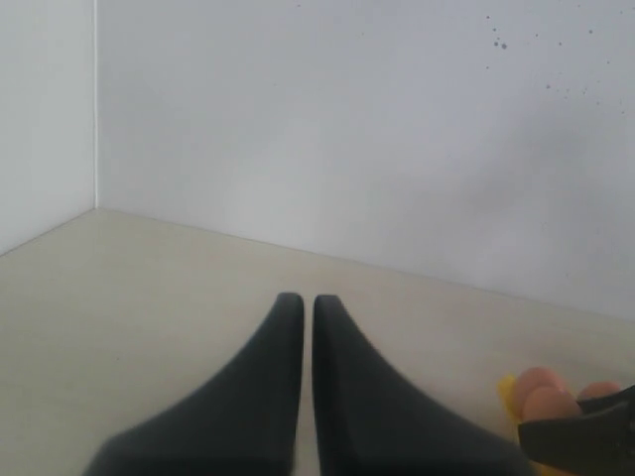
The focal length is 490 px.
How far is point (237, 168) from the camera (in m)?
0.702
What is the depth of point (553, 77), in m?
0.570
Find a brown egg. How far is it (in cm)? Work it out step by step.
Pixel: (537, 377)
Opposite edges: (510, 401), (555, 374)
Apparent size = √((555 − 510)² + (401 − 374)²) = 52 px
Actual size ≈ 4.3 cm
Depth = focal length × actual size ÷ apparent size = 490 × 4.3 ÷ 52 = 40.5 cm
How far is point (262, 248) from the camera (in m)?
0.714
